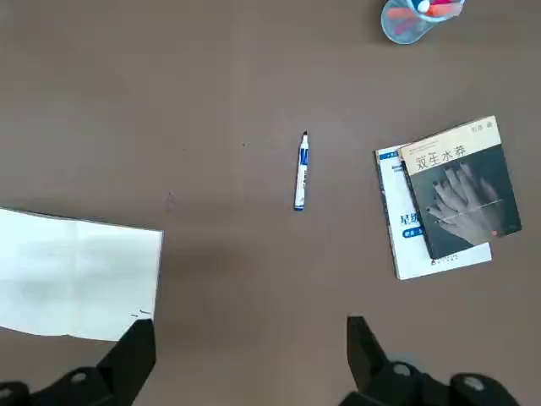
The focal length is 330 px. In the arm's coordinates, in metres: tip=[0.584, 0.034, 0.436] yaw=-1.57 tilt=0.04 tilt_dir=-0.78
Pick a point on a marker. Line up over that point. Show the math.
Marker: pixel (303, 151)
Going straight down, the gripper lands at: (261, 213)
Offset right in the image ≈ 0.072 m
Offset up in the image ≈ 0.108 m
Image right, in the arm's axes = (cos(yaw), sin(yaw)) = (cos(-1.57), sin(-1.57)) = (0.001, -1.000)
Image up, in the arm's axes = (-sin(yaw), cos(yaw)) = (1.000, 0.001)
Move = offset right × image right + offset up × image up = 0.072 × (0.001, -1.000) + 0.108 × (1.000, 0.001) = (0.108, -0.072) m
New position = tip + move = (0.584, 0.034) + (0.108, -0.072) = (0.692, -0.038) m
Distance to move = √(0.108² + (-0.072)²) = 0.130 m
Lined up before moving (within 0.02 m)? 0.130 ≥ 0.02, so no
